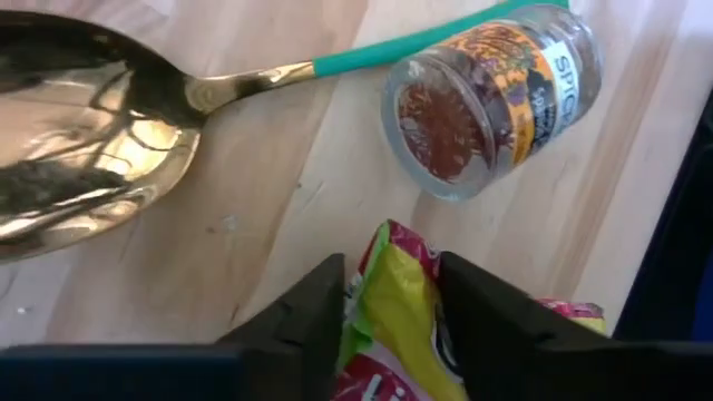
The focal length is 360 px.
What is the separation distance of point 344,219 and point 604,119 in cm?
14.6

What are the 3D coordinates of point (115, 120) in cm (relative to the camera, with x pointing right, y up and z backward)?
(-5.3, 1.8, -7.8)

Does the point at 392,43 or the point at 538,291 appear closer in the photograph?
the point at 392,43

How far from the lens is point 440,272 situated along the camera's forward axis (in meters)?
0.10

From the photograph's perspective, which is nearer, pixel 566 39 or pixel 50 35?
pixel 50 35

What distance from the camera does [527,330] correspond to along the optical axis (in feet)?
0.20

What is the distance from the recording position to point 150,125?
81 millimetres

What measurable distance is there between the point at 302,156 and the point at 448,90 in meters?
0.04

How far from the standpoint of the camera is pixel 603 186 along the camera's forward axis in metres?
0.19

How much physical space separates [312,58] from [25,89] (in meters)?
0.06

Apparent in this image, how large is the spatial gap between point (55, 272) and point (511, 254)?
158 millimetres

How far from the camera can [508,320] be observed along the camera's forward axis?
0.07 metres

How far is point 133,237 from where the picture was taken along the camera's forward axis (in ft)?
0.28

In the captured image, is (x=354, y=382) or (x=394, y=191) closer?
(x=354, y=382)

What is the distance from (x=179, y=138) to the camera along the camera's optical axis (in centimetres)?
8.5

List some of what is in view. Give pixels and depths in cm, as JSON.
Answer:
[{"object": "spoon", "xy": [100, 123], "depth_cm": 7.7}]

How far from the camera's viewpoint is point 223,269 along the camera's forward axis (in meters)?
0.10

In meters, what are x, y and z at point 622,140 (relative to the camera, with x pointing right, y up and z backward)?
(0.138, 0.033, -0.187)
